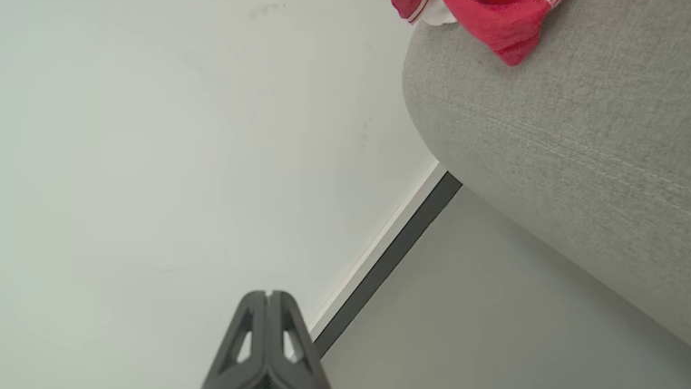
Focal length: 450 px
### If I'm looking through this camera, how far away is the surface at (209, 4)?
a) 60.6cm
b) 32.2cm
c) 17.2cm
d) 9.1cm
a

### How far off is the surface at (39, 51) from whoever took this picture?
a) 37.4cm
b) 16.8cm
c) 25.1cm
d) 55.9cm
d

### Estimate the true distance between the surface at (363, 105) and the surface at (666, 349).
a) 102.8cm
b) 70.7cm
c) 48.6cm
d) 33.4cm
c

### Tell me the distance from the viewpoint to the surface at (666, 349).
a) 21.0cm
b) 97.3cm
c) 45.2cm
c

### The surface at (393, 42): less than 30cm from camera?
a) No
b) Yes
a

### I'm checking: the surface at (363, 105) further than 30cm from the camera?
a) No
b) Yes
b

